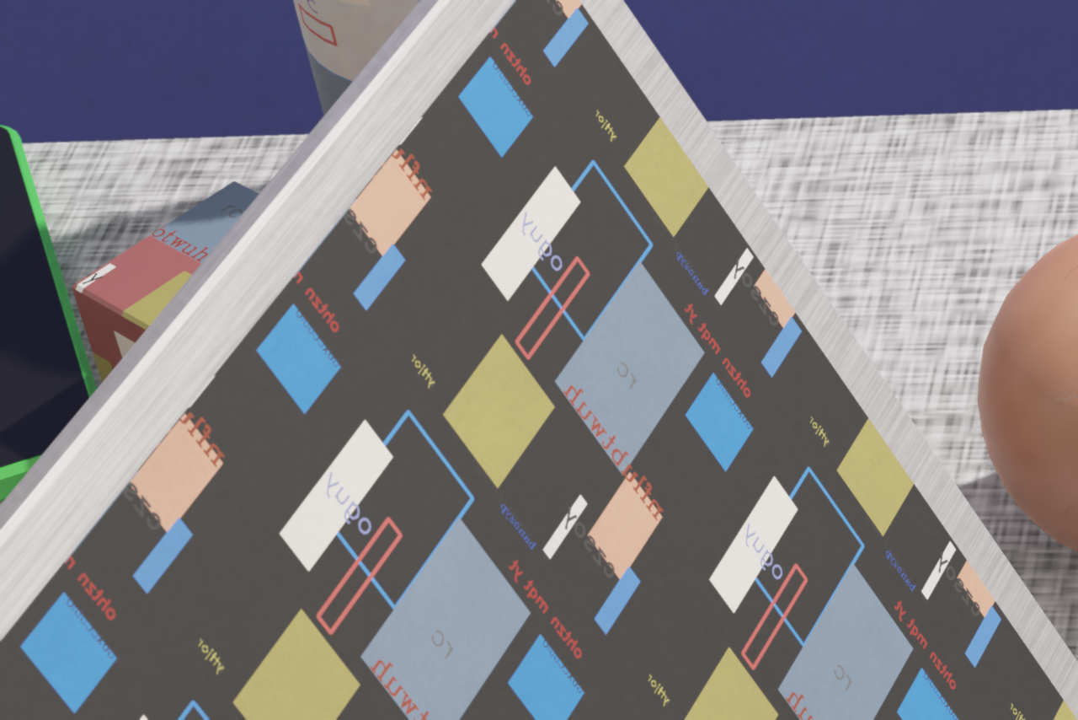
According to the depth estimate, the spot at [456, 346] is 55.8 cm from the camera.
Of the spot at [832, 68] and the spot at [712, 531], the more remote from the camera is the spot at [832, 68].
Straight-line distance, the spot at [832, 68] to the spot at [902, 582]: 39.0 cm.
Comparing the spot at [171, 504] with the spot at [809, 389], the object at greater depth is the spot at [809, 389].
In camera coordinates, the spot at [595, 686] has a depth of 56.3 cm.
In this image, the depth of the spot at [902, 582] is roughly 62.0 cm.
